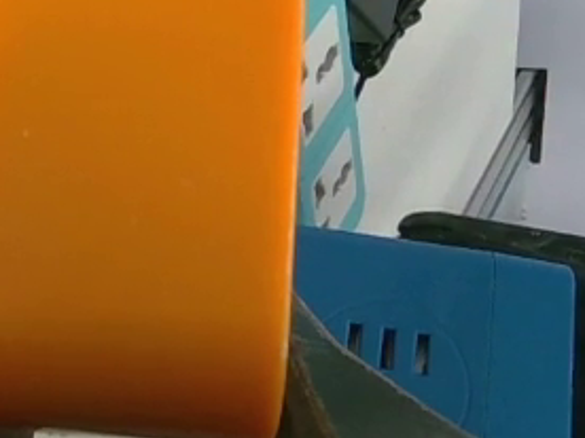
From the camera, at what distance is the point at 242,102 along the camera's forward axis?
84mm

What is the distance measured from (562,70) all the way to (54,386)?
2.500ft

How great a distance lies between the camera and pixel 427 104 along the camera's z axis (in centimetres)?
51.2

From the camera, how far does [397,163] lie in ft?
1.593

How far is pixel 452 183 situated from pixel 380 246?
427mm

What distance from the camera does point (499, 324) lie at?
0.181 metres

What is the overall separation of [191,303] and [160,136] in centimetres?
1.5

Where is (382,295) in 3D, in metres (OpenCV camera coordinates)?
(0.017, 0.015, 0.182)

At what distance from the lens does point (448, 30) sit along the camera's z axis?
20.52 inches

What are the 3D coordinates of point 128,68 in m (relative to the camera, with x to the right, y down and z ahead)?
(-0.015, -0.014, 0.083)

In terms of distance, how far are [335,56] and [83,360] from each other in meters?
0.232

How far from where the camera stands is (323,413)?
0.087 m

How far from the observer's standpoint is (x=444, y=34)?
517mm

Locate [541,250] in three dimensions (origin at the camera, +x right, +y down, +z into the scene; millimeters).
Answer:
(52, 6, 202)

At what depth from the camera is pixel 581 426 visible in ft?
0.783

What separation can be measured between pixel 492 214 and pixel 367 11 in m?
0.449

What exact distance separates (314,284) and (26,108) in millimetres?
109

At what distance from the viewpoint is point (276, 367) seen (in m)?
0.080
